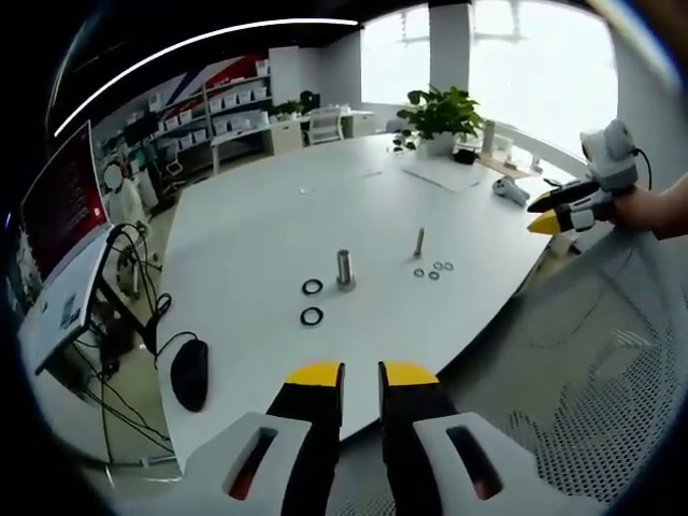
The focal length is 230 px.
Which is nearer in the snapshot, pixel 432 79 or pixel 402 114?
pixel 402 114

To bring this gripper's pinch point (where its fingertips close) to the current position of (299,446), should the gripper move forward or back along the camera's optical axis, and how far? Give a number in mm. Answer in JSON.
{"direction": "back", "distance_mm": 77}

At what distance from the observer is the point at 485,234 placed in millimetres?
471

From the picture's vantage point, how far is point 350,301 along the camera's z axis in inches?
13.73

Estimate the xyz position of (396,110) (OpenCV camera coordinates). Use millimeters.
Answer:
(670, -2584, 3267)

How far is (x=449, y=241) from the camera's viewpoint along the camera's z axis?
0.455m

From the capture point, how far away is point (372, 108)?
12.041 feet

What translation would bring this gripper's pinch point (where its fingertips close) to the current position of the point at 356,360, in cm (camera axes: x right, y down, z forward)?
(0.1, 8.0, 15.0)

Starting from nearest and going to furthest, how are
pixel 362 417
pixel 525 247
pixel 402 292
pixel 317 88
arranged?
1. pixel 362 417
2. pixel 402 292
3. pixel 525 247
4. pixel 317 88

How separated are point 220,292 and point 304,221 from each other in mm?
259

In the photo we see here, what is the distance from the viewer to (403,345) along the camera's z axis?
0.287 meters

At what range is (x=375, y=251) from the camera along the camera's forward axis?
439 millimetres

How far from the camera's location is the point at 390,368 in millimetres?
93

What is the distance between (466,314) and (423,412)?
0.294 m

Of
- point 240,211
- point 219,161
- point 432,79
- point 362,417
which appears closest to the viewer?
point 362,417

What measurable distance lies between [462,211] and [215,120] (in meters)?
5.858

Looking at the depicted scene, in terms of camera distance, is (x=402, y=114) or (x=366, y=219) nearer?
(x=366, y=219)

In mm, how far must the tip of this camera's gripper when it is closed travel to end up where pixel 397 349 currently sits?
182

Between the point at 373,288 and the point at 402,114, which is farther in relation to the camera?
the point at 402,114

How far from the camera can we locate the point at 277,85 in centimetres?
409.3

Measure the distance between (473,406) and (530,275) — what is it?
326 mm

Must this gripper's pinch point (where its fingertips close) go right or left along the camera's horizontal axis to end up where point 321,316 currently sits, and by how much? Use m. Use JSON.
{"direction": "left", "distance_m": 0.050}

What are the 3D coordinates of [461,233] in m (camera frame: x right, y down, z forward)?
(0.237, -0.060, 0.475)

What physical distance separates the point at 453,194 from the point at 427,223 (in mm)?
219

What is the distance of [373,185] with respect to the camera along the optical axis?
68.4 cm

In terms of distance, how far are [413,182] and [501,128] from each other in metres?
2.103

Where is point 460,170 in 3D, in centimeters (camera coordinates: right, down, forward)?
(42.4, -36.8, 81.4)
